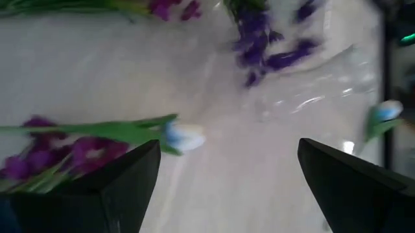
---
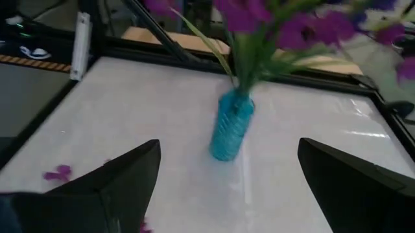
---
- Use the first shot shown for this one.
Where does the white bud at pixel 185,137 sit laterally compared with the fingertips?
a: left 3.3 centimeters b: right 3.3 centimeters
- a
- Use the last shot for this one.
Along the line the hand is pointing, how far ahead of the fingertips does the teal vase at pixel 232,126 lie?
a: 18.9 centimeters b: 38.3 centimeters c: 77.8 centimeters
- a
